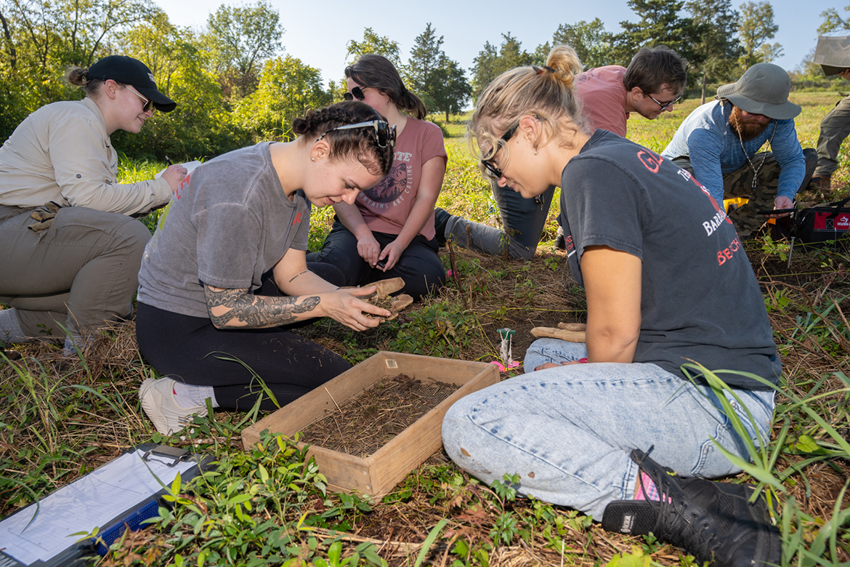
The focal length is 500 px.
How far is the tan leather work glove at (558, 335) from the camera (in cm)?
220.3
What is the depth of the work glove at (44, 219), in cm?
262.3
